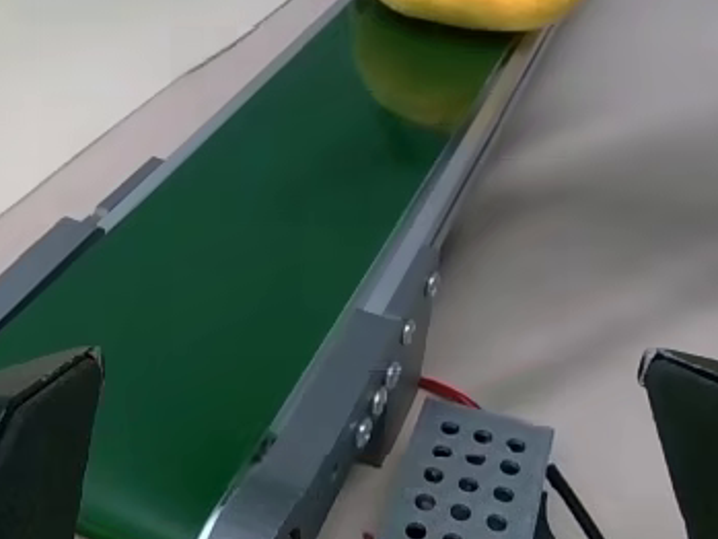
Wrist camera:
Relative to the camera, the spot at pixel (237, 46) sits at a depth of 0.477 m.
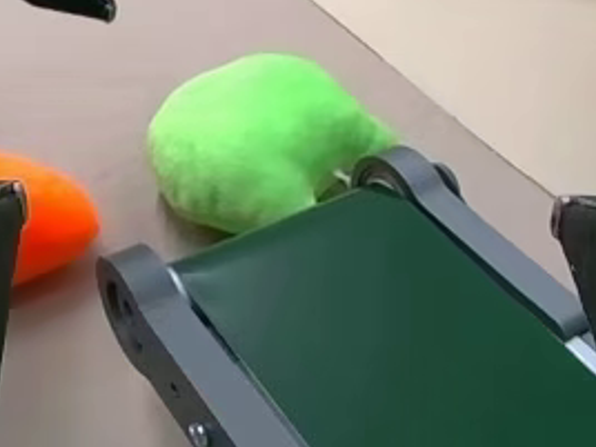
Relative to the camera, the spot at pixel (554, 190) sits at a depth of 0.391 m.
